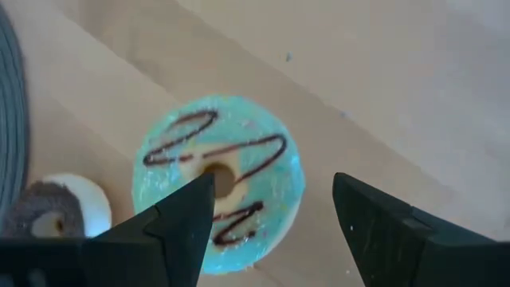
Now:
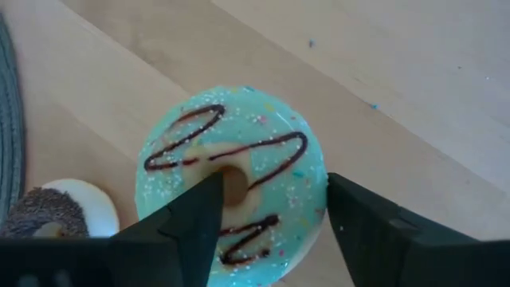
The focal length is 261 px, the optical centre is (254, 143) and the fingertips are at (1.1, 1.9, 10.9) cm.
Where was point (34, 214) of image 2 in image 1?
[35, 204]
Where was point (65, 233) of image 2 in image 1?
[63, 222]
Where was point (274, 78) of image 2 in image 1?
[254, 87]
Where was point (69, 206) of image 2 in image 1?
[67, 198]
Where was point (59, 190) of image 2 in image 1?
[58, 184]
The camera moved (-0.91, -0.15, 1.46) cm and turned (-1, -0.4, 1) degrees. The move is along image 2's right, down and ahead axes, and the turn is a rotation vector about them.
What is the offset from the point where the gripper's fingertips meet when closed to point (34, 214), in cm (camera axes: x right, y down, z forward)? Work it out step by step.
Same point in image 1: (35, 204)
Lens distortion: small
Without the rotation = (35, 204) rotated by (1, 0.4, -1) degrees = (40, 203)
Parallax in y = 203 - 214 = -11 px
Pixels from centre = 203 - 143 = 60 px
Depth = (focal length * move down - pixels from centre * move ahead) / parallax = (261 * (-0.15) - 60 * 1.46) / (-11) = (-39.15 - 87.6) / (-11) = -126.75 / (-11) = 11.5 cm
Right of the camera = (x - centre x) * depth / focal length = (34 - 254) * 11.5 / 261 = -9.7 cm
Down from the camera = (y - centre y) * depth / focal length = (214 - 143) * 11.5 / 261 = 3.1 cm
From the fingertips = (right, down, depth) - fingertips = (-9.7, 3.1, 11.5) - (1.1, 1.9, 10.9) = (-10.8, 1.2, 0.6) cm
Between the fingers? no
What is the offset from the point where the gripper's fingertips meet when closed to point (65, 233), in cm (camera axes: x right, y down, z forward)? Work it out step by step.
Same point in image 1: (63, 222)
Lens distortion: small
Without the rotation = (63, 222) rotated by (1, 0.4, -1) degrees = (68, 220)
Parallax in y = 220 - 233 = -13 px
Pixels from centre = 220 - 143 = 77 px
Depth = (focal length * move down - pixels from centre * move ahead) / parallax = (261 * (-0.15) - 77 * 1.46) / (-13) = (-39.15 - 112.42) / (-13) = -151.57 / (-13) = 11.7 cm
Right of the camera = (x - centre x) * depth / focal length = (65 - 254) * 11.7 / 261 = -8.5 cm
Down from the camera = (y - centre y) * depth / focal length = (233 - 143) * 11.7 / 261 = 4.0 cm
From the fingertips = (right, down, depth) - fingertips = (-8.5, 4.0, 11.7) - (1.1, 1.9, 10.9) = (-9.6, 2.1, 0.8) cm
Between the fingers? no
